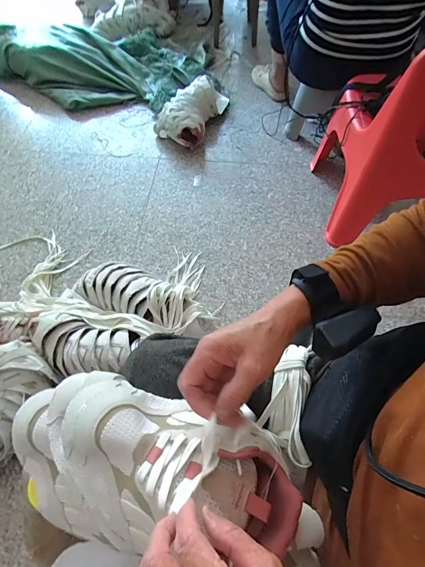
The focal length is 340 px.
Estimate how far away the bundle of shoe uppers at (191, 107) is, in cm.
134.6
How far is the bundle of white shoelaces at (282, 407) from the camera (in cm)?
43.2
